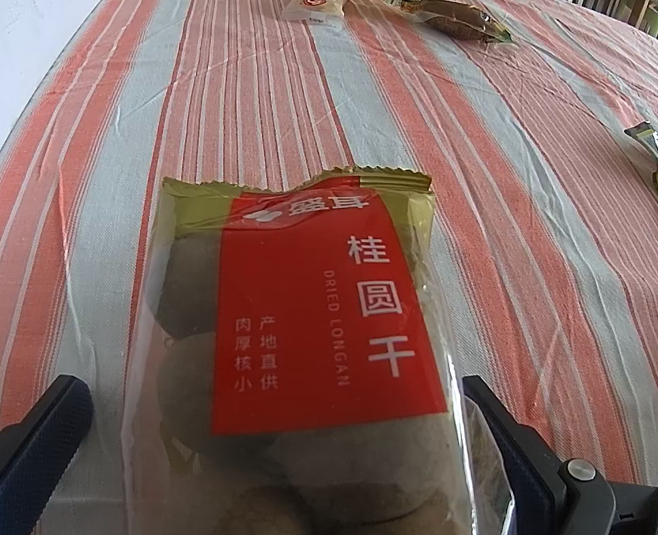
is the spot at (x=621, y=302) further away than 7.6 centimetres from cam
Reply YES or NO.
YES
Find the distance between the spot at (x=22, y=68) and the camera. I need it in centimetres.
17.4 centimetres
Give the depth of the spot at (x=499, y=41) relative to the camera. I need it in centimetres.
26.5 centimetres
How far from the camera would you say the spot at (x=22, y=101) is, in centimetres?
18.0 centimetres
